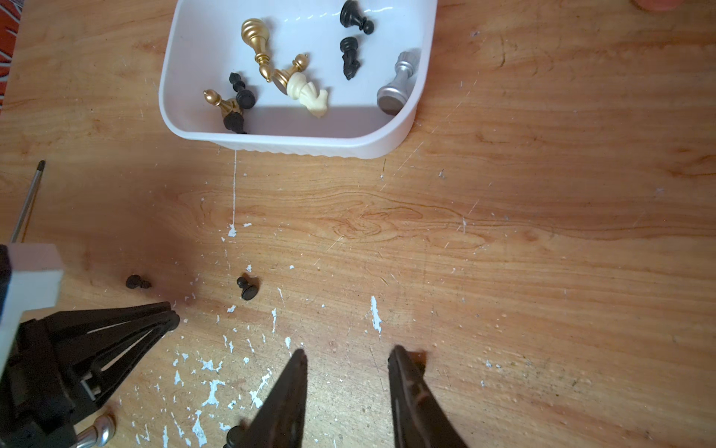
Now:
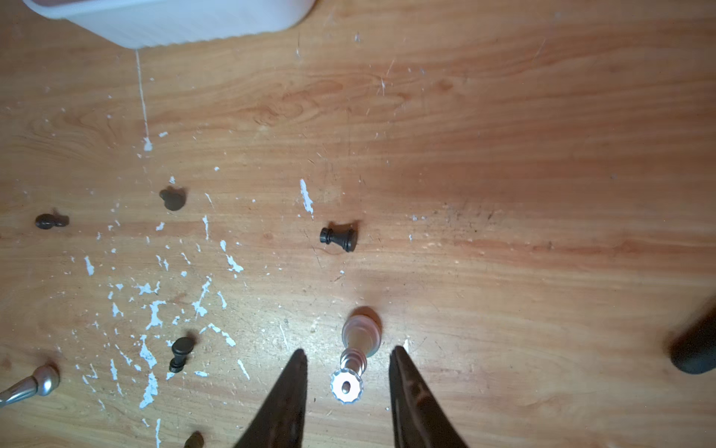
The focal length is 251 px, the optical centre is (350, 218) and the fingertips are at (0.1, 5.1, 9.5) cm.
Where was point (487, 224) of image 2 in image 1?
[571, 391]
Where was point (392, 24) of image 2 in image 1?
[478, 168]
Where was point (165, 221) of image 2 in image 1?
[237, 305]
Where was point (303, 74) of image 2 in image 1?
[385, 198]
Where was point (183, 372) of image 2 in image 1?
out of view
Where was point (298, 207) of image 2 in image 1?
[366, 322]
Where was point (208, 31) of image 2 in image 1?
[303, 152]
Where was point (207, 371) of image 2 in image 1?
out of view
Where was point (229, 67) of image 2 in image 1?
[316, 177]
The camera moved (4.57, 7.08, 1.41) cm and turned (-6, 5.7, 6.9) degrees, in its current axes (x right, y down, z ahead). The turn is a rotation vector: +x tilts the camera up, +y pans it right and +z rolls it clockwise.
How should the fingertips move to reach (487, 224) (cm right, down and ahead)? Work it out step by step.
Same point in image 1: (571, 391)
Lens distortion: small, but non-square pixels can throw off triangulation
Depth by eye ≈ 18.6 cm
Right of the camera = (x − centre x) × depth / focal length = (487 − 350) × 18.6 / 251 = 10.2 cm
Down from the camera = (y − centre y) × depth / focal length = (224 − 218) × 18.6 / 251 = 0.4 cm
From the fingertips = (right, down, depth) − fingertips = (10.2, 0.4, 18.6) − (0.1, 5.1, 9.5) = (10.1, -4.7, 9.1) cm
Between the fingers? no
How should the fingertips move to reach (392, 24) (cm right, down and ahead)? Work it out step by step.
Same point in image 1: (478, 168)
Lens distortion: small, but non-square pixels can throw off triangulation
Depth by eye ≈ 19.8 cm
Right of the camera ≈ 3.4 cm
Down from the camera ≈ -14.2 cm
From the fingertips = (right, down, depth) − fingertips = (3.4, -14.2, 19.8) − (0.1, 5.1, 9.5) = (3.3, -19.3, 10.3) cm
Between the fingers? no
